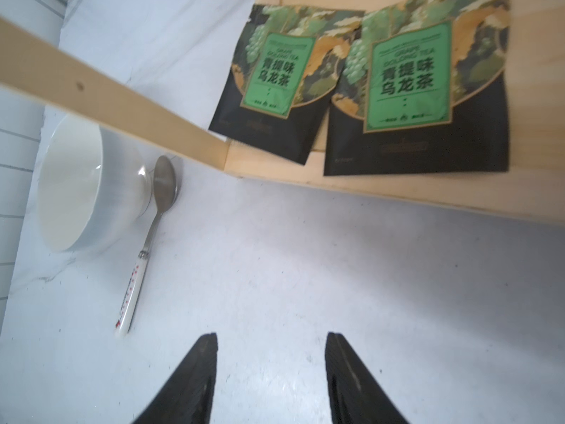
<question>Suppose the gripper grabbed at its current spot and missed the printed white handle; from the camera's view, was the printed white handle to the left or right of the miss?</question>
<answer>left</answer>
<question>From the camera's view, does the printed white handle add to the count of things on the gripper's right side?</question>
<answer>no</answer>
